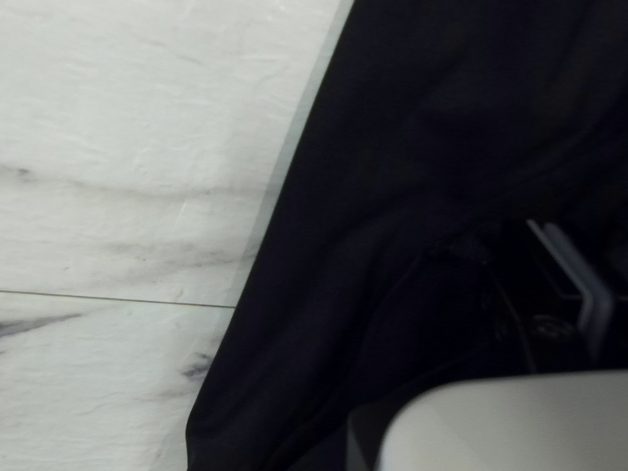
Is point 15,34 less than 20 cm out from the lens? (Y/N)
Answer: Y
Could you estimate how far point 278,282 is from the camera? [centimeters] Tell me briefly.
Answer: From the lens, point 278,282 is about 19.5 cm away.
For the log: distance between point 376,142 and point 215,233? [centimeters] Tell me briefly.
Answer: The real-world distance between point 376,142 and point 215,233 is approximately 6.0 cm.
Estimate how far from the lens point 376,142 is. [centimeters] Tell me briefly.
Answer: In camera coordinates, point 376,142 has a depth of 18.2 cm.
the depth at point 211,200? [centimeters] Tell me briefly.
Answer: Along the camera's viewing axis, point 211,200 is 18.0 cm out.
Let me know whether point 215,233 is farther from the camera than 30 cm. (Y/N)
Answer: N
